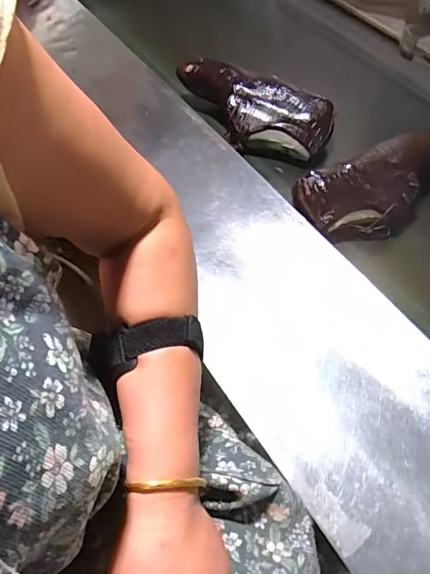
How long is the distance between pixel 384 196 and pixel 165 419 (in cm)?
45.5

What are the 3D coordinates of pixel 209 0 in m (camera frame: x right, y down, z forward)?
(-0.013, -0.658, 1.012)

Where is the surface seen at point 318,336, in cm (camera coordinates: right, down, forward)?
(11.9, 5.7, 49.9)

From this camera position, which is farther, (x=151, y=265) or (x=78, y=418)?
(x=151, y=265)

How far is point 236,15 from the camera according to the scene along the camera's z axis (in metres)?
1.018

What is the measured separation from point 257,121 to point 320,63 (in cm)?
35.6

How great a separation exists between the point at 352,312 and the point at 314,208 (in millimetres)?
170

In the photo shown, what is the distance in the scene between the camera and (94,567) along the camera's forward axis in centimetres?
28.6

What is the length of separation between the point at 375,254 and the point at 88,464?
50.6 centimetres

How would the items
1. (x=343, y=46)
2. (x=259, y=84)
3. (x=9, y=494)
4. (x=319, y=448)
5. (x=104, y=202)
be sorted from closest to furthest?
1. (x=9, y=494)
2. (x=104, y=202)
3. (x=319, y=448)
4. (x=259, y=84)
5. (x=343, y=46)

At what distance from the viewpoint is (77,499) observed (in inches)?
8.53

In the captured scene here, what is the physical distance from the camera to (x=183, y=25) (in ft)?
3.649

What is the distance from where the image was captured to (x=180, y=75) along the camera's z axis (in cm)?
75.3

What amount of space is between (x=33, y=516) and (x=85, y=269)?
0.924 ft

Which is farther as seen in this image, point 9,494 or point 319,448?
point 319,448

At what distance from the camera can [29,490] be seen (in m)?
0.191

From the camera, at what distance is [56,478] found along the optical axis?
0.670 feet

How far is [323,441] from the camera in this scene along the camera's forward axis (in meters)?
0.439

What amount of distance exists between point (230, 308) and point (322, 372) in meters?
0.133

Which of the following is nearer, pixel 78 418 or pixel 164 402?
pixel 78 418

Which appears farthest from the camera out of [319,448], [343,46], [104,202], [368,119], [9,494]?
[368,119]

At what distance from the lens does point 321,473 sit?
0.421 meters

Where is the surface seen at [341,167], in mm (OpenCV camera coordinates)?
(173, -162, 592)
